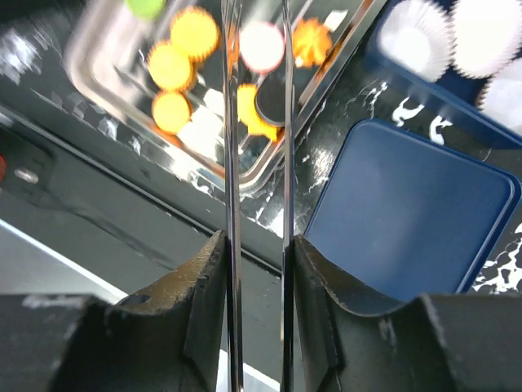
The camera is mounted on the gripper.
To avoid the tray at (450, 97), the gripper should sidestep left.
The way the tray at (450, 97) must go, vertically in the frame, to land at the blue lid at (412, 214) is down.
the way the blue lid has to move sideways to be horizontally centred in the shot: left.
